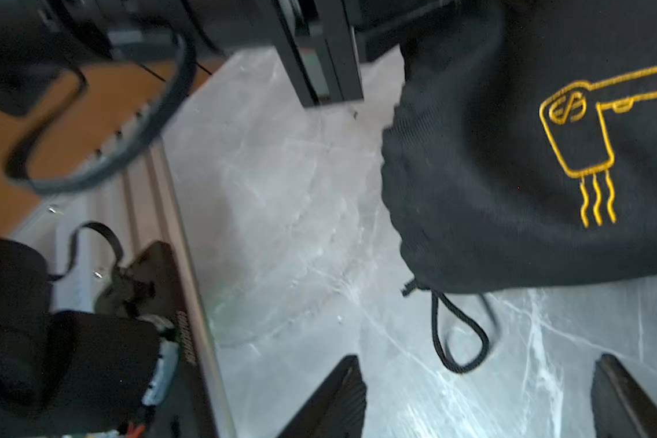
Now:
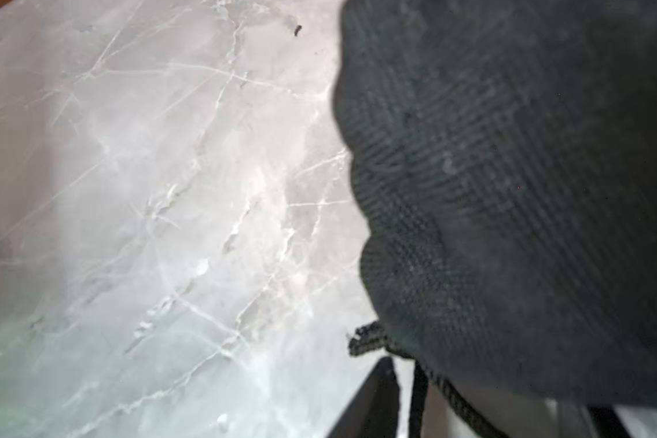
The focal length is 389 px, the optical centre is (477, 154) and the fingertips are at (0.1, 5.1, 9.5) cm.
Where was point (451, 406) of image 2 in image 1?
[445, 305]
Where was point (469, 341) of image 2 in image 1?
[443, 269]
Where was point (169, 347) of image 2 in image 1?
[309, 291]
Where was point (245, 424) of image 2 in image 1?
[350, 319]
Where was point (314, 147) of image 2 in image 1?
[370, 184]
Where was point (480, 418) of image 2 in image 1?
[457, 309]
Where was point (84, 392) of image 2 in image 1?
[270, 316]
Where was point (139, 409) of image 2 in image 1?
[299, 320]
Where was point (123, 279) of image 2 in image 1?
[280, 262]
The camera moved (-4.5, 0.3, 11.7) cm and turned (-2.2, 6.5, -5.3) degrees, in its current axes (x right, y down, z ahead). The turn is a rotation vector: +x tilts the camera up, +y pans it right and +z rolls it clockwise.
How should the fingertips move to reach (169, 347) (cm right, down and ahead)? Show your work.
Same point in image 1: (309, 291)
Lens distortion: small
Without the rotation = (309, 291) rotated by (2.2, -6.5, 5.3) degrees = (244, 263)
Disparity in y = 263 − 347 = -84 px
Pixels from centre = 263 − 154 = 109 px
Depth = (focal length × move down − pixels from centre × move ahead) / disparity = (389 × 0.3 − 109 × 11.7) / (-84) = (116.7 − 1275.3) / (-84) = -1158.6 / (-84) = 13.8 cm
Right of the camera ≈ -10.9 cm
Down from the camera ≈ 6.4 cm
Offset = (right, down, depth) − fingertips = (-10.9, 6.4, 13.8) − (0.1, 5.1, 9.5) = (-11.0, 1.3, 4.3) cm
Between the fingers? no
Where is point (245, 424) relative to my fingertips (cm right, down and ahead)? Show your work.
Same point in image 1: (350, 319)
Lens distortion: small
Without the rotation = (350, 319) rotated by (2.2, -6.5, 5.3) degrees = (287, 294)
Disparity in y = 294 − 424 = -130 px
Pixels from centre = 294 − 154 = 140 px
Depth = (focal length × move down − pixels from centre × move ahead) / disparity = (389 × 0.3 − 140 × 11.7) / (-130) = (116.7 − 1638) / (-130) = -1521.3 / (-130) = 11.7 cm
Right of the camera ≈ -7.0 cm
Down from the camera ≈ 7.6 cm
Offset = (right, down, depth) − fingertips = (-7.0, 7.6, 11.7) − (0.1, 5.1, 9.5) = (-7.1, 2.5, 2.2) cm
Between the fingers? no
